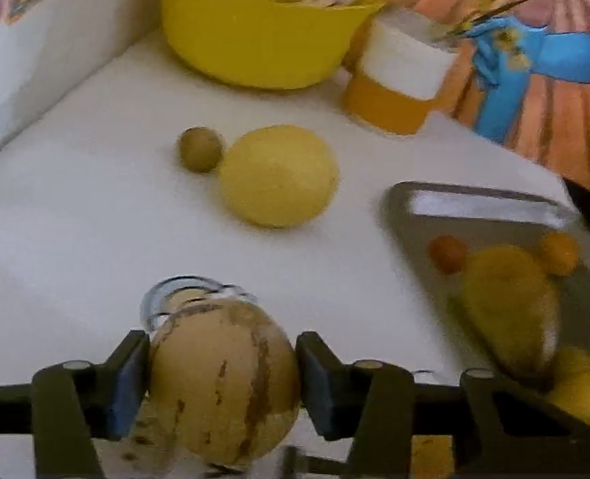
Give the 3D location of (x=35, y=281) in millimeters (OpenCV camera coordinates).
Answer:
(-109, 19, 195)

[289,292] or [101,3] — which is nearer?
[289,292]

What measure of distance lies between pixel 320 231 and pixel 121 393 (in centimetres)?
20.6

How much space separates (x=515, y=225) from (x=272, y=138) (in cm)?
23.2

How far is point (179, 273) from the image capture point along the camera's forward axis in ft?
0.759

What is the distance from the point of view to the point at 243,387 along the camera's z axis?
0.122 m

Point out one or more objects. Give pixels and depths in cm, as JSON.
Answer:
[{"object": "striped melon", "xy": [223, 378], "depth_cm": 12.2}, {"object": "white tabletop", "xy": [27, 244], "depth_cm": 20.8}]

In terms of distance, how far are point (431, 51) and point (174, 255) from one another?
0.282 metres

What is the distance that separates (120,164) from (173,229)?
60 millimetres

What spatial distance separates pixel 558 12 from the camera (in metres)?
0.670

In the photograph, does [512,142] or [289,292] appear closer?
[289,292]

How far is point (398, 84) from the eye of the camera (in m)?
0.412

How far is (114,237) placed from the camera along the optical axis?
0.769 feet

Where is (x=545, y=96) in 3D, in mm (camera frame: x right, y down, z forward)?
(426, -231, 756)

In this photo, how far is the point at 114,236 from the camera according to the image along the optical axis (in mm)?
234

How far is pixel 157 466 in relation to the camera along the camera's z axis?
6.16 inches

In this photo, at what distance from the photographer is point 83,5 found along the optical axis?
0.294 m

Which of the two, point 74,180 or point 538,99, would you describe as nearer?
point 74,180
